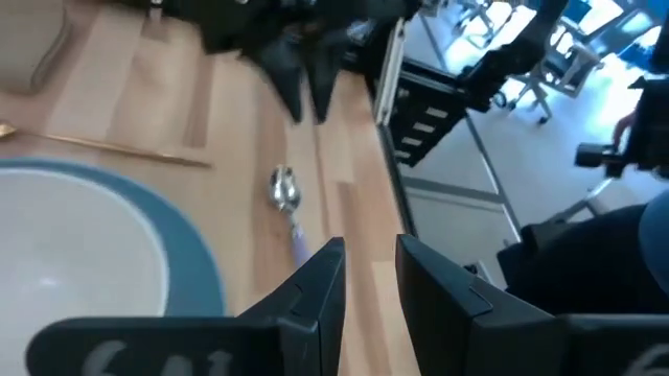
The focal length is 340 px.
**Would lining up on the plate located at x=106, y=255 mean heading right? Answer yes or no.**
No.

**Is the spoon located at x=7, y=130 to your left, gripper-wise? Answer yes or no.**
Yes.

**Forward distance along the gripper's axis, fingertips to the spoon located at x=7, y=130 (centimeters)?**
18.3cm.

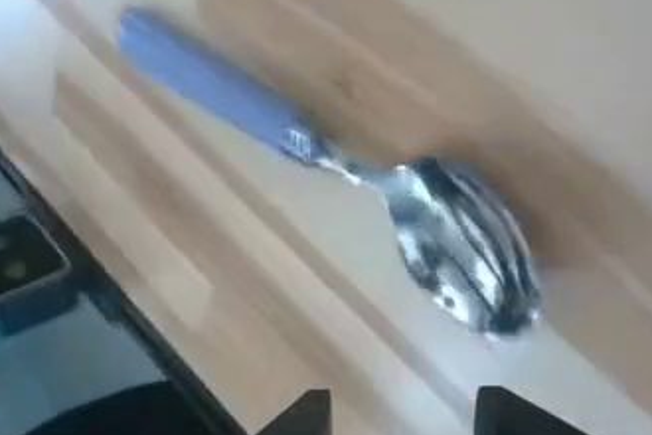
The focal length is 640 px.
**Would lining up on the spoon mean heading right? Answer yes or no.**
Yes.

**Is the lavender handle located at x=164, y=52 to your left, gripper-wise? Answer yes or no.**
Yes.

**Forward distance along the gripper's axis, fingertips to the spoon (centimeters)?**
4.0cm.

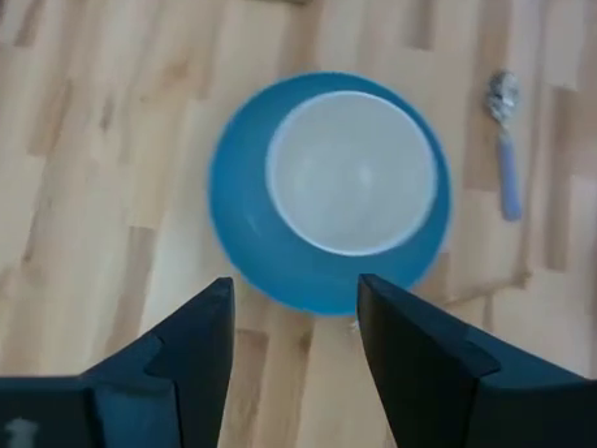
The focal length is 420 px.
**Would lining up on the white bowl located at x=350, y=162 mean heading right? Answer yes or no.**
Yes.

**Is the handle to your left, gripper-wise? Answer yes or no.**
No.

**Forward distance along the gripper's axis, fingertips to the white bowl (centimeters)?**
32.1cm.

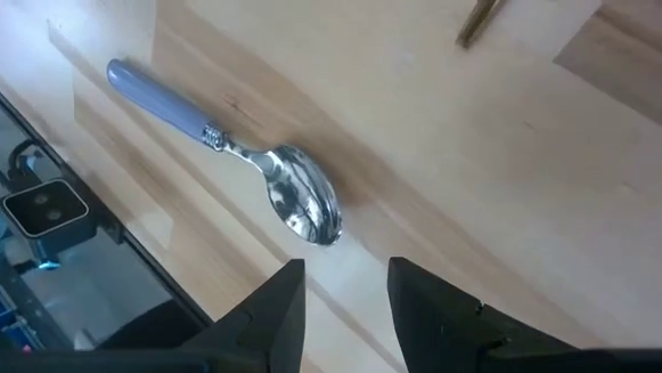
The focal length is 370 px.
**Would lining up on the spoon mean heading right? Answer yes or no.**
No.

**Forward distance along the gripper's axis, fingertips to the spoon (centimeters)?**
3.5cm.

